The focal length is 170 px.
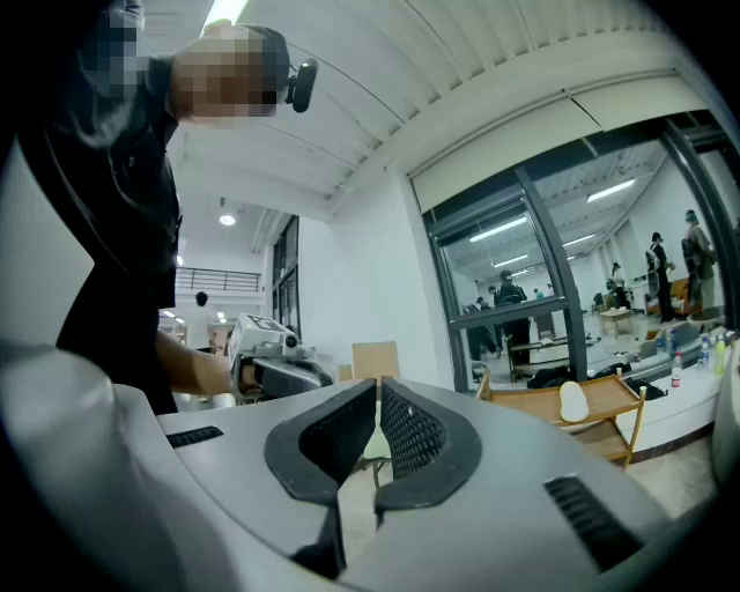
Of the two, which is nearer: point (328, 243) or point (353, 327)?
point (353, 327)

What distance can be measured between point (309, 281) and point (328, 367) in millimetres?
1323

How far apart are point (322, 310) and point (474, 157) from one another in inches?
93.44

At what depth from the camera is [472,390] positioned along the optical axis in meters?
1.36

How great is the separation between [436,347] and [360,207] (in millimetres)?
1599

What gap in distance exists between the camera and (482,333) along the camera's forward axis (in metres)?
1.73

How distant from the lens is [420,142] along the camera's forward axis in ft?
4.10

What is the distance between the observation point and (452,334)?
1339 mm

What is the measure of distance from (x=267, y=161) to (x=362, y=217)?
3.849ft

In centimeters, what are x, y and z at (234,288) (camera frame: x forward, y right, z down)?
(496.7, -479.6, -13.1)

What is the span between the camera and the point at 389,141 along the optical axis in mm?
1458

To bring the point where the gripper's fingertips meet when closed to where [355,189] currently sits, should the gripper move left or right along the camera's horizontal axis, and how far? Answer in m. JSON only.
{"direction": "left", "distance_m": 0.232}

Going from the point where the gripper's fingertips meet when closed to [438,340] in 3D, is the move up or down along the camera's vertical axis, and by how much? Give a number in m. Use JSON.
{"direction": "down", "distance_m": 0.299}

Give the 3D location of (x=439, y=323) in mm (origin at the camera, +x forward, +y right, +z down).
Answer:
(1277, 486, 235)

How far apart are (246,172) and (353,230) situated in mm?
1356

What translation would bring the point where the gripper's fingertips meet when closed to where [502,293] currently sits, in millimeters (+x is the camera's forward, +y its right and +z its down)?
(1063, 973, -47)

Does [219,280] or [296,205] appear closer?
[296,205]

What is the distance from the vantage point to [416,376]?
4.046 feet

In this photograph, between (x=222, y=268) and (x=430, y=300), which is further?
(x=222, y=268)

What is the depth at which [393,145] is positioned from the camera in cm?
143.3

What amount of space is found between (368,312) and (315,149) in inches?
66.95

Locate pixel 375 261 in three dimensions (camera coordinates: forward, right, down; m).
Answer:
(1.611, -0.007, -0.284)

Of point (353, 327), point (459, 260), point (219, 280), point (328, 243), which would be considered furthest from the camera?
point (219, 280)

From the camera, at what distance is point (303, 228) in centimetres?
299.7

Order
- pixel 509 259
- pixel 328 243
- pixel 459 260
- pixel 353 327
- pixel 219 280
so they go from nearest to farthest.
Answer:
pixel 509 259, pixel 459 260, pixel 353 327, pixel 328 243, pixel 219 280

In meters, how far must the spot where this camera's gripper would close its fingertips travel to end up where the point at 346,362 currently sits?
1.94

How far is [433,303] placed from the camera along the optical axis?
127.3cm
